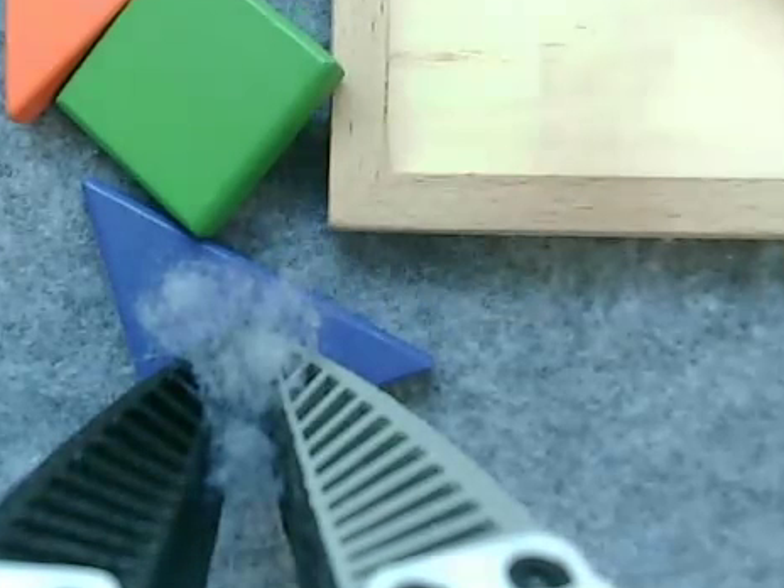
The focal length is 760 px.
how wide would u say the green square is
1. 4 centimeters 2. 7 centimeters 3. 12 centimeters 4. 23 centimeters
1
